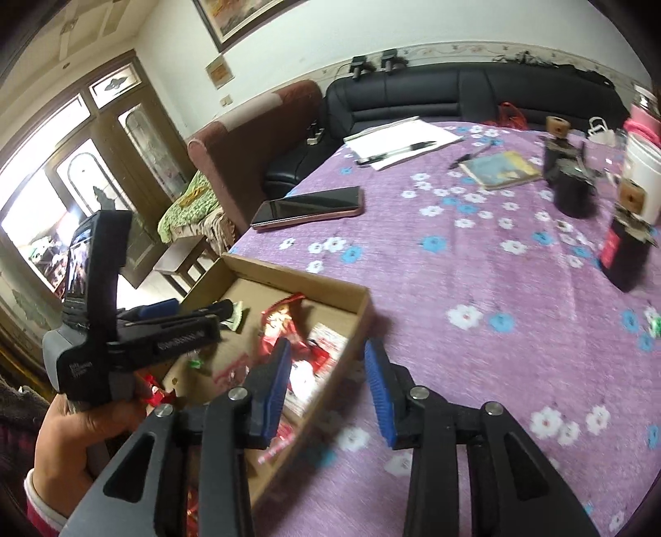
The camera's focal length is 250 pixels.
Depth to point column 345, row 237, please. 29.2cm
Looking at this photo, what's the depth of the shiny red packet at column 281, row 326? 20.7cm
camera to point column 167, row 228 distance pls 196.6cm
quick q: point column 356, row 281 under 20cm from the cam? nope
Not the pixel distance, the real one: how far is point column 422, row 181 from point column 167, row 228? 232.9cm
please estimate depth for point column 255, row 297 27.8cm
